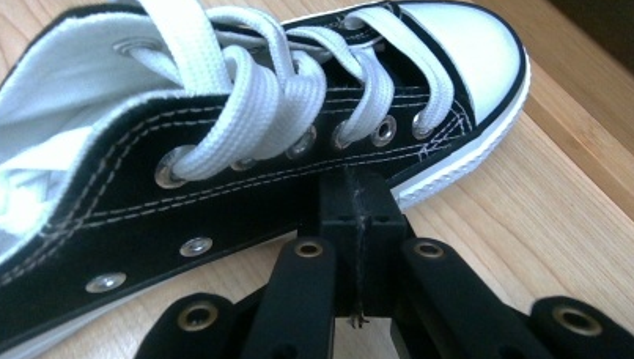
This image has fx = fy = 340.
Which would the camera see as farther away: point x=475, y=251 or point x=92, y=227? point x=475, y=251
Which would the camera see as farther away: point x=488, y=262 or point x=265, y=233? point x=488, y=262
Which would the camera see as farther away: the black-and-white canvas sneaker at x=219, y=150 or point x=615, y=247? point x=615, y=247
Which would the camera see as farther away: point x=128, y=339 or point x=625, y=244? point x=625, y=244
What's the distance between point x=475, y=251 and the black-and-white canvas sneaker at x=219, y=150? [cm] A rough figure will do. 12
need distance point x=615, y=247 to point x=488, y=262
[cm] A rough figure will do. 7
I'd like to know the distance between point x=128, y=339 and point x=92, y=227. [cm] A rough figure will do. 7
Can you estimate how far point x=265, y=233 is from point x=625, y=244? [cm] A rough figure will do. 18
